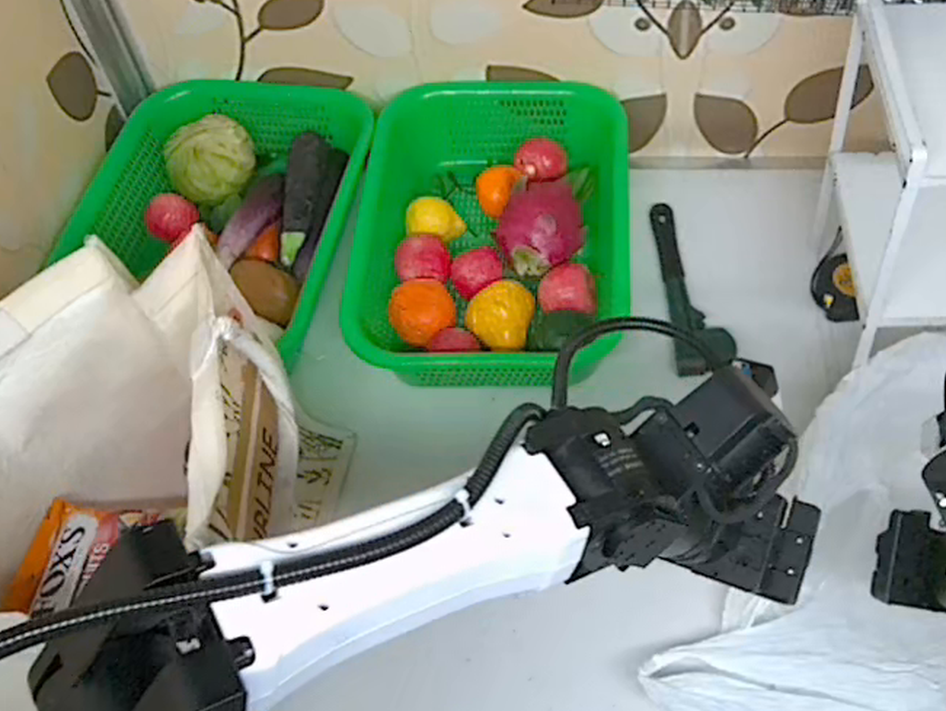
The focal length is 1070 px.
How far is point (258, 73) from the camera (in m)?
1.177
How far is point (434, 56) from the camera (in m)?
1.142
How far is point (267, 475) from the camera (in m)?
0.834
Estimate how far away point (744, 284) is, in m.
1.111
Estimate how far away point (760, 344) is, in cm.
106.6
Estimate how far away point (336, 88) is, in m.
1.179
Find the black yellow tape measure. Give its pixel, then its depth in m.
(828, 283), 1.099 m
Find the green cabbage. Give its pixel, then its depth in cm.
(210, 158), 111.9 cm
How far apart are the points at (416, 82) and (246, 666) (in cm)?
83.8
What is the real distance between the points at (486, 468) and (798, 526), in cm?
27.3
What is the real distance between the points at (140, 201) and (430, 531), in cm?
78.5
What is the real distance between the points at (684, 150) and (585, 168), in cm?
12.8
